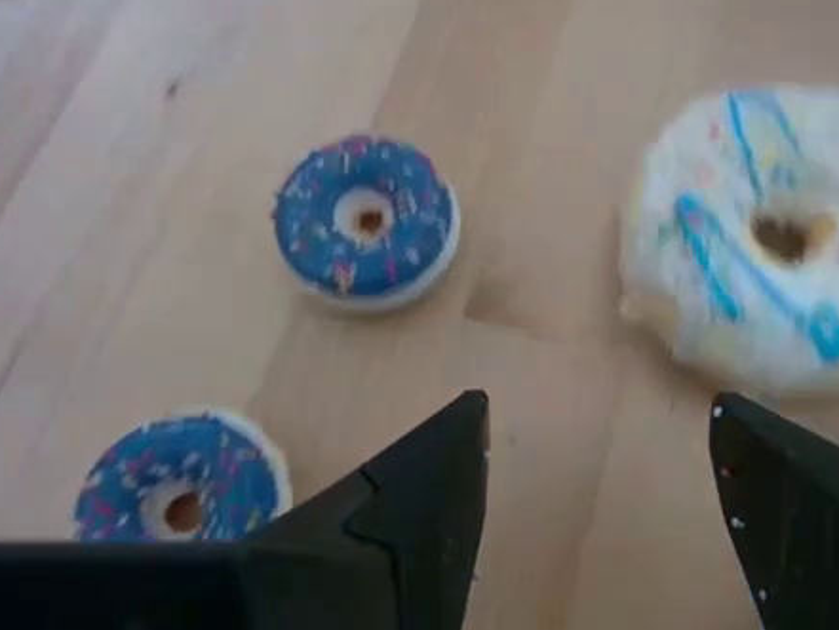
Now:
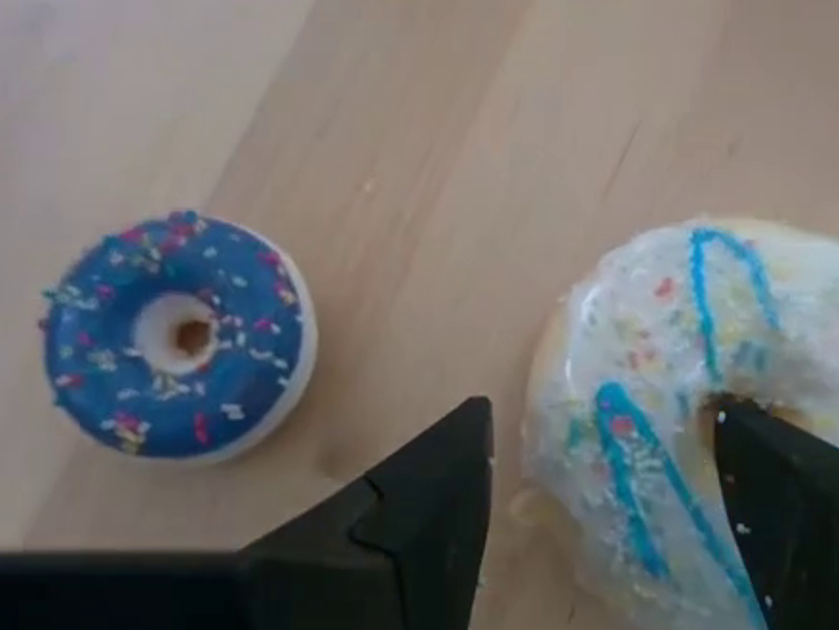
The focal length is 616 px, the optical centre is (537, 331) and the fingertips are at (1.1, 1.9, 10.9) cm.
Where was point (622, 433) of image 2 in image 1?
[697, 226]
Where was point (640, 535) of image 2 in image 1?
[720, 294]
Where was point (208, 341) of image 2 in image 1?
[382, 222]
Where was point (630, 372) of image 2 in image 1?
[697, 188]
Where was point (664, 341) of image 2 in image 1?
[719, 166]
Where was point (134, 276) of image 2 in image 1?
[334, 175]
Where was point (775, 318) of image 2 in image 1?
[797, 146]
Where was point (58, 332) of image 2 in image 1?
[285, 216]
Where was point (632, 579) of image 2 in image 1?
[718, 328]
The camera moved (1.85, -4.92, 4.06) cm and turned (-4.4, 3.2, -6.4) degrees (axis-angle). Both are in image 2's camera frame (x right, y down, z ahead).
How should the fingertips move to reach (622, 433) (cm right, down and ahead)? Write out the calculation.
Same point in image 1: (697, 226)
Lens distortion: small
Corrected for the turn = (697, 226) rotated by (4.4, -3.2, 6.4) degrees = (676, 195)
Parallax in y = 195 - 433 = -238 px
Pixels from centre = 195 - 331 = -136 px
Depth = (focal length × move down - pixels from centre × move ahead) / parallax = (616 × (-4.92) - (-136) × 4.06) / (-238) = (-3030.72 - (-552.16)) / (-238) = -2478.56 / (-238) = 10.4 cm
Right of the camera = (x - centre x) × depth / focal length = (622 - 537) × 10.4 / 616 = 1.4 cm
Down from the camera = (y - centre y) × depth / focal length = (433 - 331) × 10.4 / 616 = 1.7 cm
Offset = (right, down, depth) - fingertips = (1.4, 1.7, 10.4) - (1.1, 1.9, 10.9) = (0.3, -0.2, -0.5) cm
If I closed now, would that point be between the fingertips? yes
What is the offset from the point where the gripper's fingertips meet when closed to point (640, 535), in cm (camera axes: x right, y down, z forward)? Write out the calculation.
Same point in image 1: (720, 294)
Lens distortion: small
Corrected for the turn = (720, 294) rotated by (4.4, -3.2, 6.4) degrees = (690, 266)
Parallax in y = 266 - 535 = -269 px
Pixels from centre = 266 - 331 = -65 px
Depth = (focal length × move down - pixels from centre × move ahead) / parallax = (616 × (-4.92) - (-65) × 4.06) / (-269) = (-3030.72 - (-263.9)) / (-269) = -2766.82 / (-269) = 10.3 cm
Right of the camera = (x - centre x) × depth / focal length = (640 - 537) × 10.3 / 616 = 1.7 cm
Down from the camera = (y - centre y) × depth / focal length = (535 - 331) × 10.3 / 616 = 3.4 cm
Offset = (right, down, depth) - fingertips = (1.7, 3.4, 10.3) - (1.1, 1.9, 10.9) = (0.6, 1.5, -0.6) cm
If I closed now, would that point be between the fingertips? maybe
